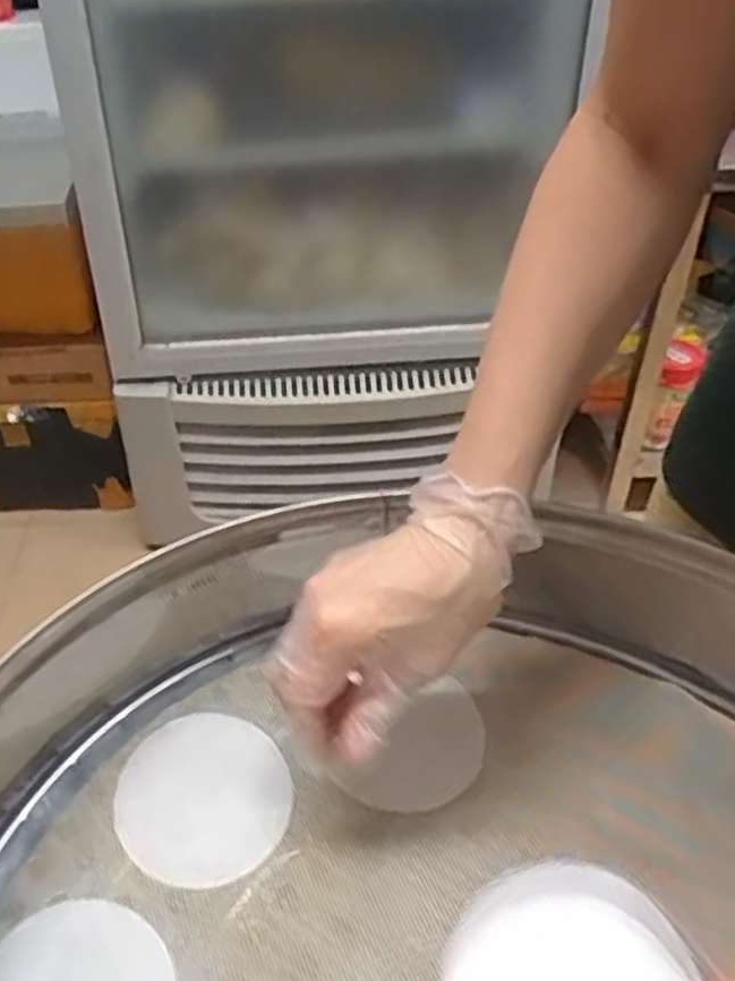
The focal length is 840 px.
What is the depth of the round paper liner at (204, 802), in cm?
46.7
